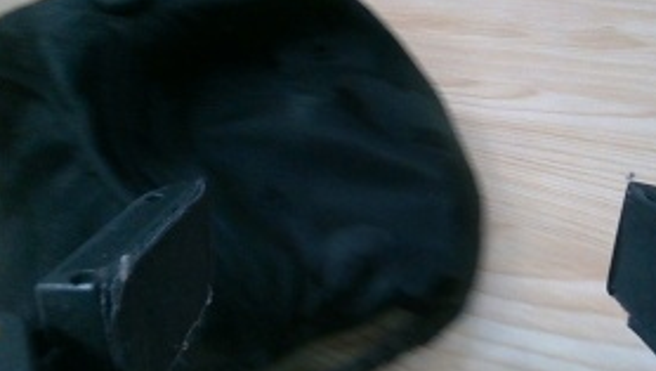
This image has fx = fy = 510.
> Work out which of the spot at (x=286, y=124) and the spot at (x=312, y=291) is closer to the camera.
The spot at (x=312, y=291).
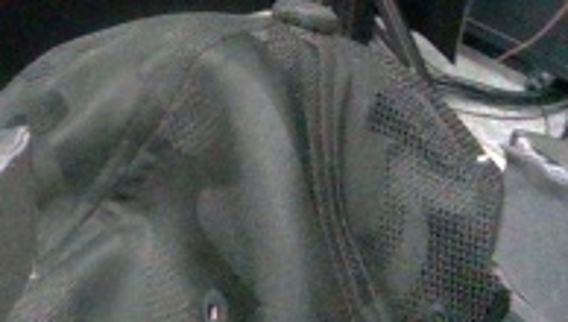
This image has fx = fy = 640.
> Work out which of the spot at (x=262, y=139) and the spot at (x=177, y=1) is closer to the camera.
The spot at (x=262, y=139).
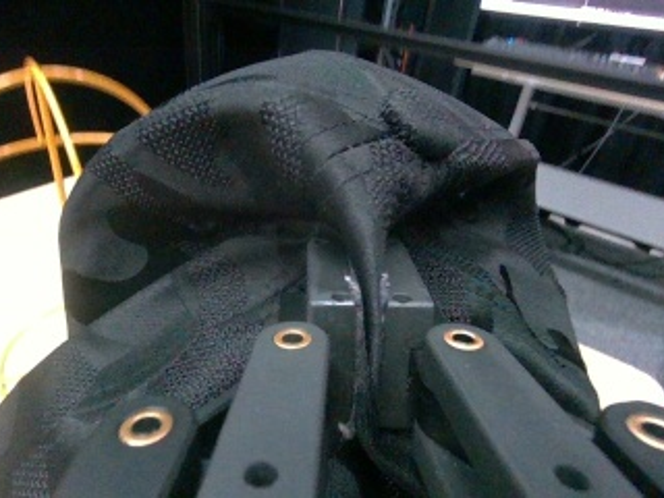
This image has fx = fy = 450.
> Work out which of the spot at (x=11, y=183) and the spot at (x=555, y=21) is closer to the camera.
The spot at (x=11, y=183).
